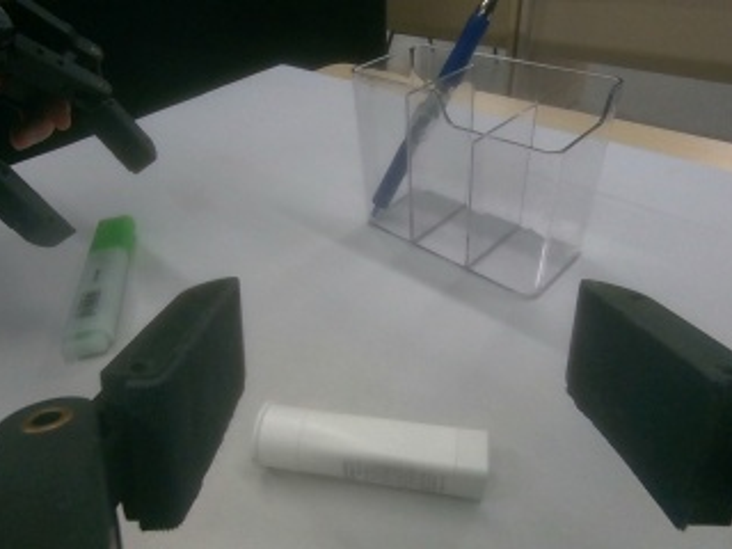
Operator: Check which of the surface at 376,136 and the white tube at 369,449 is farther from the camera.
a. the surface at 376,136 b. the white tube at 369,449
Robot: a.
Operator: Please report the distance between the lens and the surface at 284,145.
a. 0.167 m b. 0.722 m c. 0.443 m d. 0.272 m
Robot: c.
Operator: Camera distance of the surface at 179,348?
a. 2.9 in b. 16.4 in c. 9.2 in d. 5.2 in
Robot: a.
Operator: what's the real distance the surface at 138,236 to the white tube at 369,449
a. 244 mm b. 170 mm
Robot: a.
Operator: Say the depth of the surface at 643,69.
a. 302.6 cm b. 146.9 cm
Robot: b.
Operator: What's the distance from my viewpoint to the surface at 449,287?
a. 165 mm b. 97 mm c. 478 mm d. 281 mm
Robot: d.
